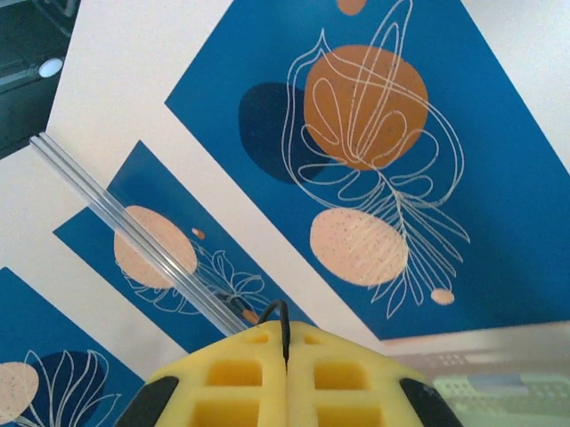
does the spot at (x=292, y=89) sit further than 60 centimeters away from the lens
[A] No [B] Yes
A
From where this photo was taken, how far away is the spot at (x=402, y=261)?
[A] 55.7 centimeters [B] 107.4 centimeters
A
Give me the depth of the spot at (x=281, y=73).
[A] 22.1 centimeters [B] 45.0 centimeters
B
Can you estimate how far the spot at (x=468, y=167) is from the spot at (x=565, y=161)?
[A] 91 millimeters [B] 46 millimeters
A
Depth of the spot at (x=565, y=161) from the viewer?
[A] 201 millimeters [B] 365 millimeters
B
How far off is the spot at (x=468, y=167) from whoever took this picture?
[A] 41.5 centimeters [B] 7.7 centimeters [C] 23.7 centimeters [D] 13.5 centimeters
A
